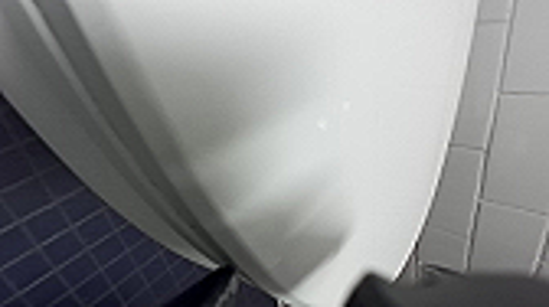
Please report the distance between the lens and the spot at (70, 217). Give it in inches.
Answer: 18.7 inches from the camera.
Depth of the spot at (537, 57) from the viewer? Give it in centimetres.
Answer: Somewhere near 29.5 centimetres.
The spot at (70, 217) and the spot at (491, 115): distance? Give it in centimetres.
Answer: I'd say 62.0 centimetres.
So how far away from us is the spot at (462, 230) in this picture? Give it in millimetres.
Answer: Roughly 432 millimetres from the viewpoint.
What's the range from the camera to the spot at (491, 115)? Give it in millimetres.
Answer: Looks like 343 millimetres.
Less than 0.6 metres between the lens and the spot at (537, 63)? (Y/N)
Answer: Y
